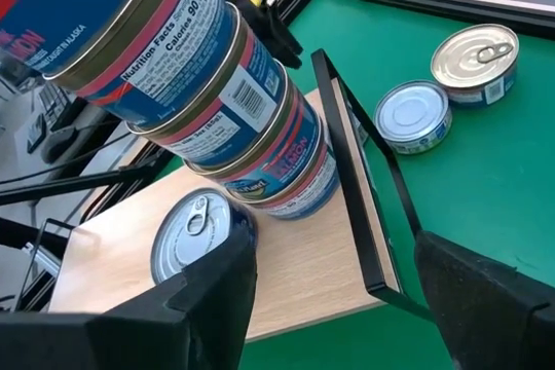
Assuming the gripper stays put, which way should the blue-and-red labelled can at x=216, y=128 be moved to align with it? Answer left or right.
Right.

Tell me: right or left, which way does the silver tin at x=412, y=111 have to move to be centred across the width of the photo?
Left.

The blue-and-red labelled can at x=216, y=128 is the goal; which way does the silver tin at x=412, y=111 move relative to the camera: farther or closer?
Closer.

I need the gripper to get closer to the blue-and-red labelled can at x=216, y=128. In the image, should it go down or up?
Up.

